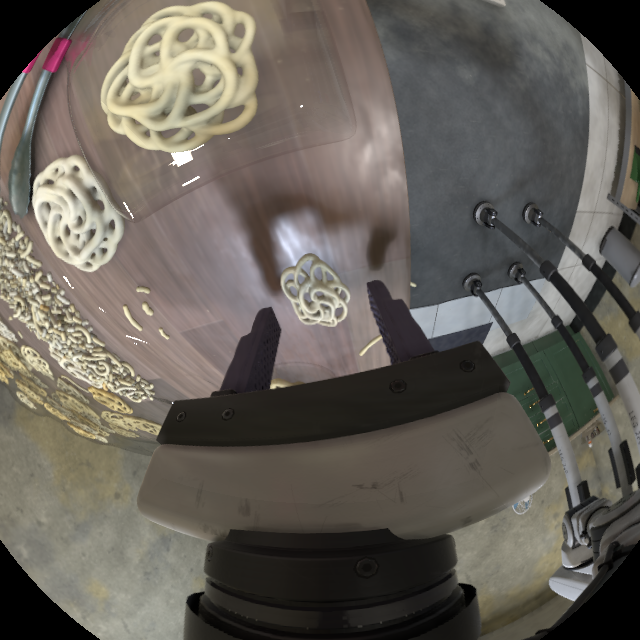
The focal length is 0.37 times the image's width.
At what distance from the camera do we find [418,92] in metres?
0.373

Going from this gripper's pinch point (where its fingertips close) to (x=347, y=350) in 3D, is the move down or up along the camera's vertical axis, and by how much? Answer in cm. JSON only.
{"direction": "down", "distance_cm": 3.8}

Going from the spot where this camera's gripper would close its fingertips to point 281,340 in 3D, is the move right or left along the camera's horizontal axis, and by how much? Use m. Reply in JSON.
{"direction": "left", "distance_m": 0.036}

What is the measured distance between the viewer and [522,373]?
4.018ft

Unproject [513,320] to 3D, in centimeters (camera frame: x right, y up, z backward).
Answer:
(125.4, -0.3, -115.3)

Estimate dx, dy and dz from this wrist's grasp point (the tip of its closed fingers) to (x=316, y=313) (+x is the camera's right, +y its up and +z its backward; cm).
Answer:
(-0.4, -0.4, -1.5)

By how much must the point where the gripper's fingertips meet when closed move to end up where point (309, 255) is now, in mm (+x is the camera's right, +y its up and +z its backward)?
(-8, 32, 11)

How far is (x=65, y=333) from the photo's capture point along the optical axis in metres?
0.153

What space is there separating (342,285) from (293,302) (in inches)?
1.42

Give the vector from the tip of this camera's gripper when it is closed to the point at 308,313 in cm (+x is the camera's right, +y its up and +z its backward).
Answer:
(-0.9, -0.4, -1.3)

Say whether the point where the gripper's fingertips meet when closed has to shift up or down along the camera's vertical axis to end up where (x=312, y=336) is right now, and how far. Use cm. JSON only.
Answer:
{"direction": "down", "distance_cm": 2.3}

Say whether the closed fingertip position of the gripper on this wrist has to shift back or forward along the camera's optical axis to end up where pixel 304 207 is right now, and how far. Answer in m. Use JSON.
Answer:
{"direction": "back", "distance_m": 0.030}

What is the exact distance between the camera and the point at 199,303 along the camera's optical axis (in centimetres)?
16.7

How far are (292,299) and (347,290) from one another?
0.037m

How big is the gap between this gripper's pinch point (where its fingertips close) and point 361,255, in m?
0.043

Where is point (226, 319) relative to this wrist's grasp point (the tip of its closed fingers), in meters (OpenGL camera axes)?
(-0.078, -0.008, -0.030)

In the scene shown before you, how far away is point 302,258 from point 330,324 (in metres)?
0.064

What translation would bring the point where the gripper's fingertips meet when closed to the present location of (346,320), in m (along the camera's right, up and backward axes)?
(0.021, -0.009, -0.043)

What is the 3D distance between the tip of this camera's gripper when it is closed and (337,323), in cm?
4.8

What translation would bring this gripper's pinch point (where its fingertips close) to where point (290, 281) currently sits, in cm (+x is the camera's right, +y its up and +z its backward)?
(-2.0, 1.7, 0.3)
